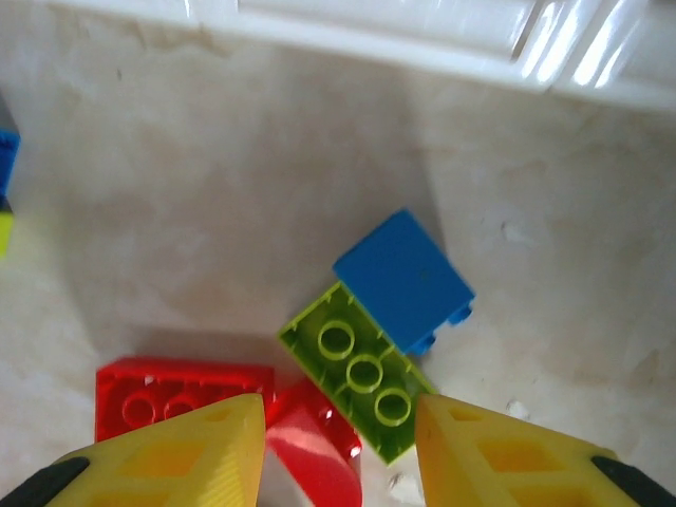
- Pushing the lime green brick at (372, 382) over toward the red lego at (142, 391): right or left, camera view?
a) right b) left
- b) left
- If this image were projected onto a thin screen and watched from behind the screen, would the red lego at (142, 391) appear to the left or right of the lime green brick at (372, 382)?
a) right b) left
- a) right
